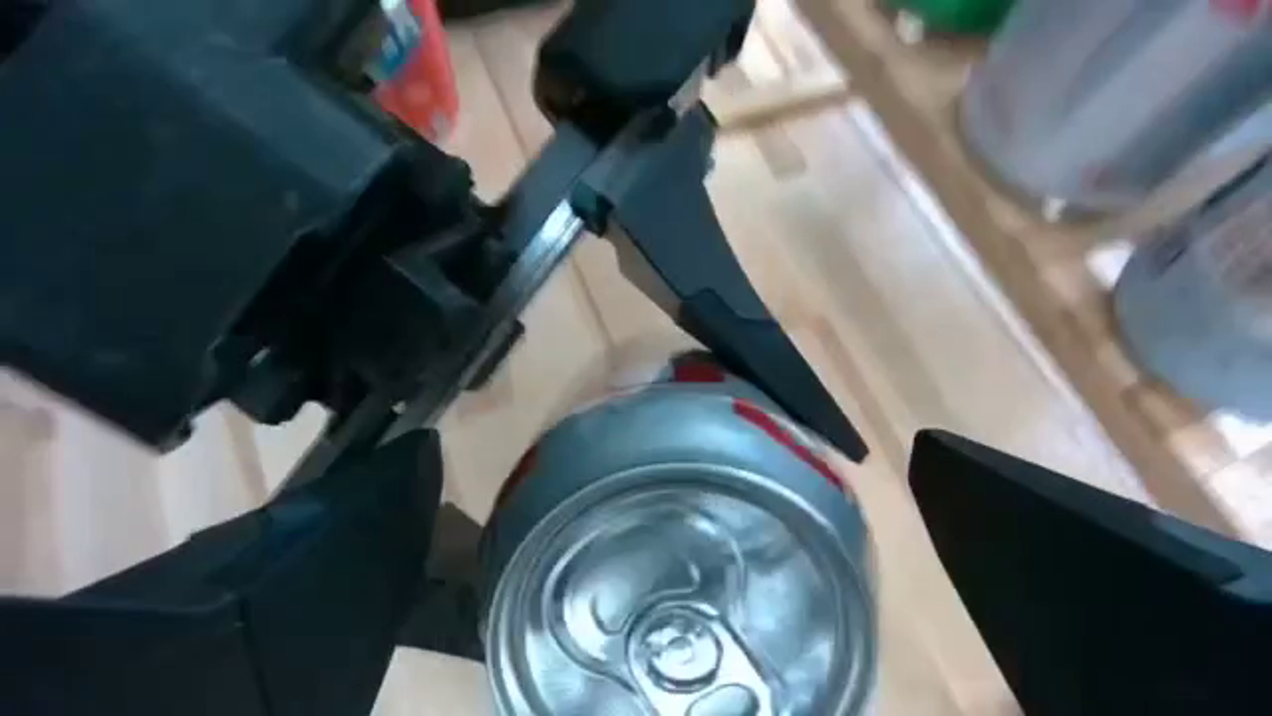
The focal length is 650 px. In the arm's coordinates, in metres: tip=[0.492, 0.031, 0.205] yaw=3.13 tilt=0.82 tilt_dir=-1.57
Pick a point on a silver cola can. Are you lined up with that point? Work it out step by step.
Silver cola can: at (678, 569)
Where the gripper would land if it went straight down: (693, 461)
Error right in the image ≈ -0.004 m
Error up in the image ≈ -0.019 m
Image right, in the arm's axes = (cos(yaw), sin(yaw)) = (cos(3.13), sin(3.13)) = (-1.000, 0.012)
Image up, in the arm's axes = (-sin(yaw), cos(yaw)) = (-0.012, -1.000)
Move = error right × image right + error up × image up = -0.004 × (-1.000, 0.012) + (-0.019) × (-0.012, -1.000) = (0.004, 0.019) m
Target = tip + move = (0.492, 0.031) + (0.004, 0.019) = (0.496, 0.050) m
Distance to move = √(0.004² + 0.019²) = 0.019 m
Lined up (within 0.02 m)? 0.019 < 0.02, so yes
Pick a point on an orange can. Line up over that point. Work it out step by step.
Orange can: at (412, 70)
Where the gripper would land if it went straight down: (693, 461)
Error right in the image ≈ -0.132 m
Error up in the image ≈ 0.260 m
Image right, in the arm's axes = (cos(yaw), sin(yaw)) = (cos(3.13), sin(3.13)) = (-1.000, 0.012)
Image up, in the arm's axes = (-sin(yaw), cos(yaw)) = (-0.012, -1.000)
Move = error right × image right + error up × image up = -0.132 × (-1.000, 0.012) + 0.260 × (-0.012, -1.000) = (0.129, -0.262) m
Target = tip + move = (0.492, 0.031) + (0.129, -0.262) = (0.621, -0.231) m
Distance to move = √(0.129² + (-0.262)²) = 0.292 m
Lined up before the move (within 0.02 m)? 0.292 ≥ 0.02, so no
